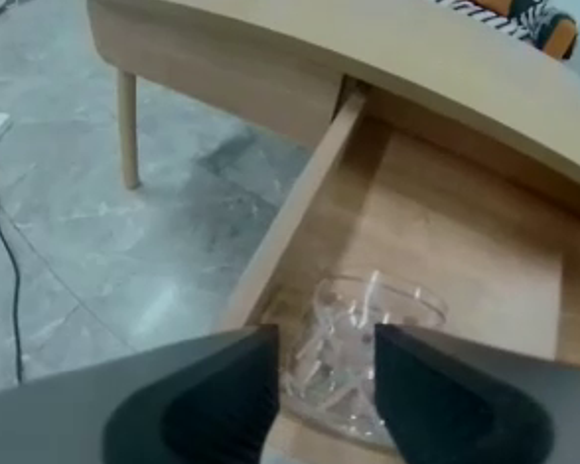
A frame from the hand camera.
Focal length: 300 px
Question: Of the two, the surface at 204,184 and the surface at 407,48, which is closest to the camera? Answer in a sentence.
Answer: Of the surface at 204,184 and the surface at 407,48, the shallower in depth is the surface at 407,48.

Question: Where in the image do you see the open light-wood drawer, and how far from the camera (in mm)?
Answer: 472,232, 266 mm

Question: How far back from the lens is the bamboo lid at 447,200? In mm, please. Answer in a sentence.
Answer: There isn't a bamboo lid in this view.

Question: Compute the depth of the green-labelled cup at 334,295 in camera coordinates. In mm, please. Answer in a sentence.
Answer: This image doesn't seem to have a green-labelled cup in it.

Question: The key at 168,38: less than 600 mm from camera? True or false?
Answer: I can't find the key in this picture.

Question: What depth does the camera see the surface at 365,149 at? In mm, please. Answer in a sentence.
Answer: In this image, the depth of the surface at 365,149 is roughly 298 mm.

